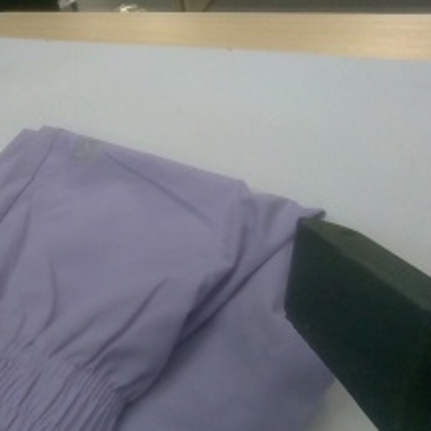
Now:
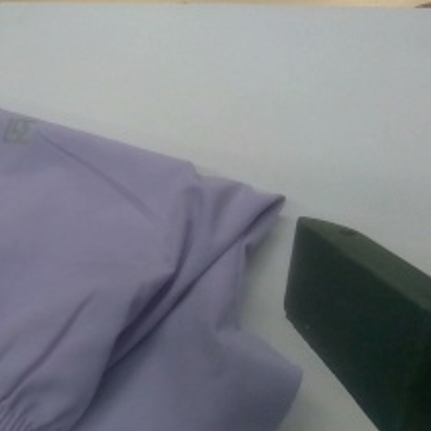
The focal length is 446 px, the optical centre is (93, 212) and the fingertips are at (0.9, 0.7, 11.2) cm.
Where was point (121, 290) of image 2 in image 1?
[189, 279]
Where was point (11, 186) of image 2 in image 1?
[78, 196]
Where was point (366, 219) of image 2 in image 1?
[398, 232]
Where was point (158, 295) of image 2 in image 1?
[220, 283]
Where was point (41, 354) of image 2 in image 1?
[122, 327]
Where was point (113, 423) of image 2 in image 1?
[182, 389]
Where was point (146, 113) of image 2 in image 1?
[198, 140]
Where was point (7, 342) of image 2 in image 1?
[90, 317]
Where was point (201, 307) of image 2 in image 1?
[258, 294]
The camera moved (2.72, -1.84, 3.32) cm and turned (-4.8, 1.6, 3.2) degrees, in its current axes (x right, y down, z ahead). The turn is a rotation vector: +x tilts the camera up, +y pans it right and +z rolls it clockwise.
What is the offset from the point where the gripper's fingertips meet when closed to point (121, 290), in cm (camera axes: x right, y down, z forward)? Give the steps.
In image 1: (189, 279)
Lens distortion: small
Without the rotation = (189, 279) rotated by (4.8, -1.6, -3.2) degrees = (178, 236)
Parallax in x = 178 - 121 = 57 px
Pixels from centre = 178 - 93 = 85 px
Depth = (focal length * move right - pixels from centre * move ahead) / parallax = (446 * 2.72 - 85 * 3.32) / 57 = (1213.12 - 282.2) / 57 = 930.92 / 57 = 16.3 cm
Right of the camera = (x - centre x) * depth / focal length = (121 - 93) * 16.3 / 446 = 1.0 cm
Down from the camera = (y - centre y) * depth / focal length = (290 - 212) * 16.3 / 446 = 2.9 cm
Offset = (right, down, depth) - fingertips = (1.0, 2.9, 16.3) - (0.9, 0.7, 11.2) = (0.1, 2.2, 5.1) cm
Would the fingertips close on that exact spot? no
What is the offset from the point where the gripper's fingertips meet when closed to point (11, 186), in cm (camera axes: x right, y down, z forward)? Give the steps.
In image 1: (78, 196)
Lens distortion: small
Without the rotation = (78, 196) rotated by (4.8, -1.6, -3.2) degrees = (63, 160)
Parallax in x = 63 - 11 = 52 px
Pixels from centre = 63 - 93 = -30 px
Depth = (focal length * move right - pixels from centre * move ahead) / parallax = (446 * 2.72 - (-30) * 3.32) / 52 = (1213.12 - (-99.6)) / 52 = 1312.72 / 52 = 25.2 cm
Right of the camera = (x - centre x) * depth / focal length = (11 - 93) * 25.2 / 446 = -4.6 cm
Down from the camera = (y - centre y) * depth / focal length = (186 - 212) * 25.2 / 446 = -1.5 cm
Offset = (right, down, depth) - fingertips = (-4.6, -1.5, 25.2) - (0.9, 0.7, 11.2) = (-5.5, -2.2, 14.0) cm
Would the fingertips close on that exact spot? no
